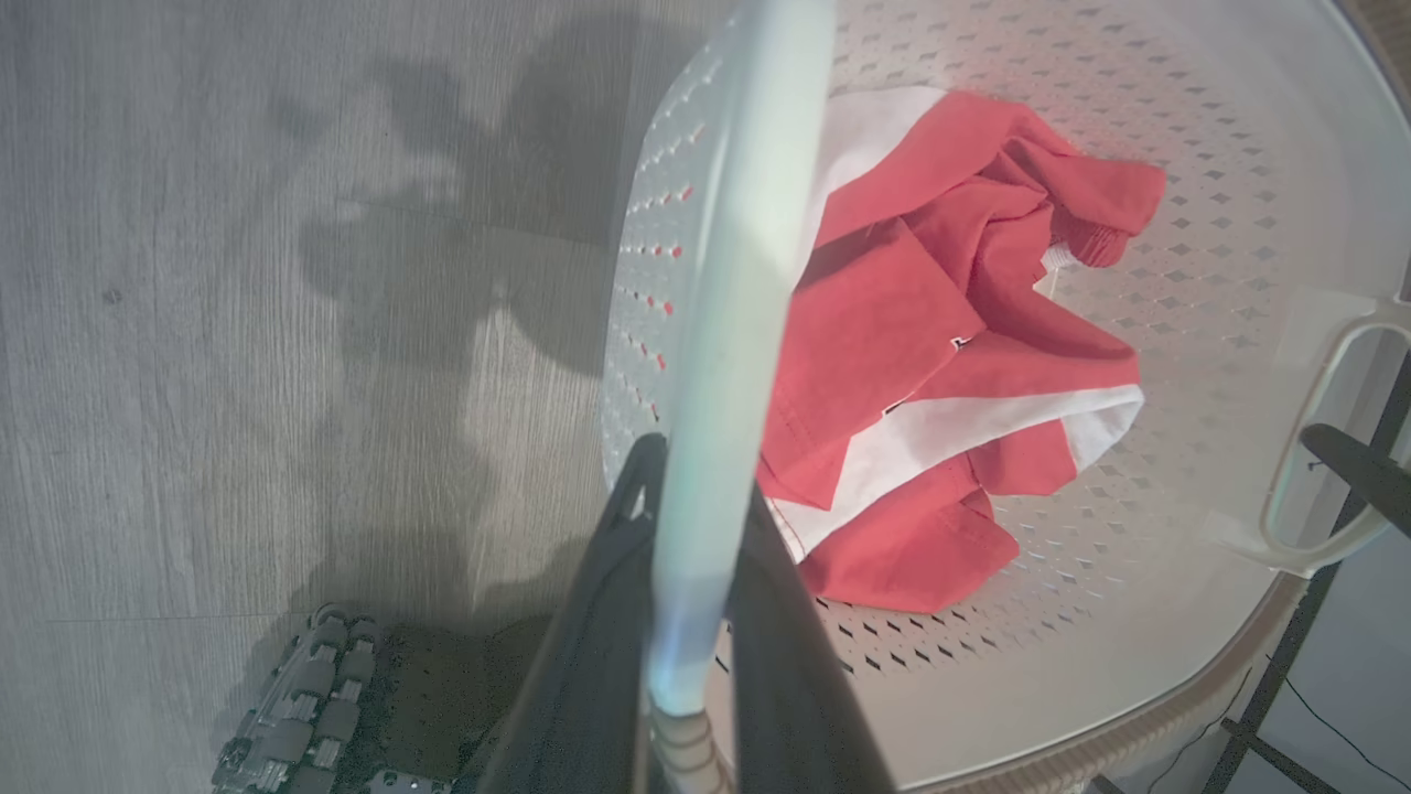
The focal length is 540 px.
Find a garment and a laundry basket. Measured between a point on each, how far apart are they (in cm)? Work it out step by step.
Garment: at (957, 393), depth ≈ 19.0 cm
Laundry basket: at (1227, 89), depth ≈ 17.8 cm
Difference in the image plane ≈ 14.2 cm
Depth difference = 19.0 − 17.8 = 1.2 cm
Total distance = √(difference in the image plane² + depth difference²) = √(14.2² + 1.2²) = 14.3 cm
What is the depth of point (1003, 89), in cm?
19.2
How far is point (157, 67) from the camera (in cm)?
29.5
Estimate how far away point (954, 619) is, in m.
0.221
